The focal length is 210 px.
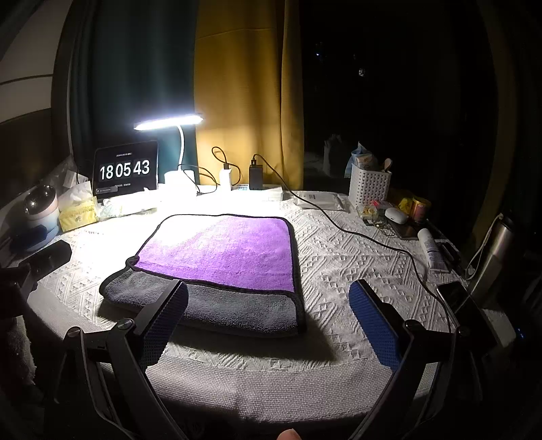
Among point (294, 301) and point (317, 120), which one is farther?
point (317, 120)

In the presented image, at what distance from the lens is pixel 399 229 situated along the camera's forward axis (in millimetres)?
433

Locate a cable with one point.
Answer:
(356,233)

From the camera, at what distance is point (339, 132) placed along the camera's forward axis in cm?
56.1

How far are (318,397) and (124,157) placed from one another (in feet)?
2.482

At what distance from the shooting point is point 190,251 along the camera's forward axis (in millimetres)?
360

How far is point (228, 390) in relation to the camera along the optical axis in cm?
15.6

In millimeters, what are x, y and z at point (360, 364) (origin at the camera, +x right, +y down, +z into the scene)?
(105, 163, 180)

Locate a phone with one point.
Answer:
(457, 298)

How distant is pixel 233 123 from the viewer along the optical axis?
21.25 inches

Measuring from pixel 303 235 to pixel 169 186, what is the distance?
409mm

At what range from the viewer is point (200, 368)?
6.97 inches

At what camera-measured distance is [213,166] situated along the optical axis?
2.035 ft

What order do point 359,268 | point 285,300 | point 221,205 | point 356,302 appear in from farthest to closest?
point 221,205
point 359,268
point 285,300
point 356,302

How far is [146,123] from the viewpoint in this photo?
349 millimetres

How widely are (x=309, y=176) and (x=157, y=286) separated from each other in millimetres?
528

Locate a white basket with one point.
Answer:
(369,186)

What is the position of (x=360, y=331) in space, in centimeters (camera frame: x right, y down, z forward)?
(11.7, 14.1, 22.1)

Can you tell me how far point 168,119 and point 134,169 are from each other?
0.966ft
